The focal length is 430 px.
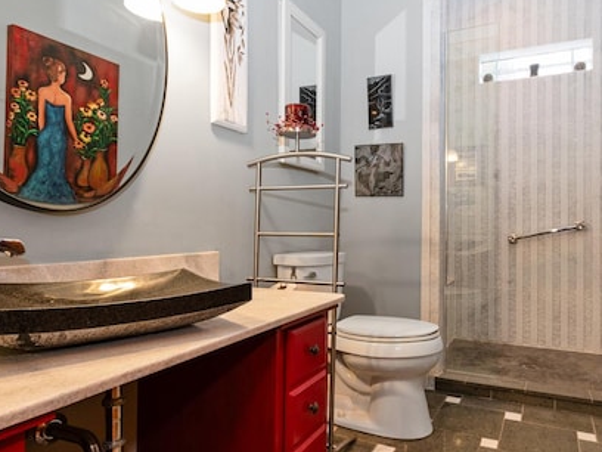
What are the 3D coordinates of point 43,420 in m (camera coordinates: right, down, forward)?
(-0.36, 0.27, 0.69)

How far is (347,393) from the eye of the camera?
2136 millimetres

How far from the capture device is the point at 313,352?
1365 millimetres

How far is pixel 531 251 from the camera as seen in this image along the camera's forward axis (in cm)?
293

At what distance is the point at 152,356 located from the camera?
2.86 ft

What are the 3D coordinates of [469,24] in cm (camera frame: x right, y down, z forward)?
(129, -153, 304)

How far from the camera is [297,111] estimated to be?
1964 millimetres

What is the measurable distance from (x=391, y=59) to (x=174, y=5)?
1384 mm

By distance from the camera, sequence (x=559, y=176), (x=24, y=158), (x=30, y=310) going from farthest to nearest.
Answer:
(x=559, y=176) → (x=24, y=158) → (x=30, y=310)

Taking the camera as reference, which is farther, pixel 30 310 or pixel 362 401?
pixel 362 401

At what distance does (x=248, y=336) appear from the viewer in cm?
106

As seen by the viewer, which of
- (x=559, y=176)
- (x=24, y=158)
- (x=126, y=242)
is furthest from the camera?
(x=559, y=176)

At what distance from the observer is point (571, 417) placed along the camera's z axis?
2.00 metres

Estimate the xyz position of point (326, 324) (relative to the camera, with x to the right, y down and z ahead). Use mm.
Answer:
(95, 325, 1460)

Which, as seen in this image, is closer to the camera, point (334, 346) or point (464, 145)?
point (334, 346)

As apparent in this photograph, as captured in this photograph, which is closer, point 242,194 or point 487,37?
point 242,194

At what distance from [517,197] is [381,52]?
145 centimetres

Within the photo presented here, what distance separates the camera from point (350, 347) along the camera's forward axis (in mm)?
1895

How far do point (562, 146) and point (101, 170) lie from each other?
2849 mm

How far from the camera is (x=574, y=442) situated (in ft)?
5.82

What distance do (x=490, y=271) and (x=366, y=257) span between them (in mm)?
1116

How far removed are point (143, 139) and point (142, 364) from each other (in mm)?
838

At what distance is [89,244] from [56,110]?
377 millimetres
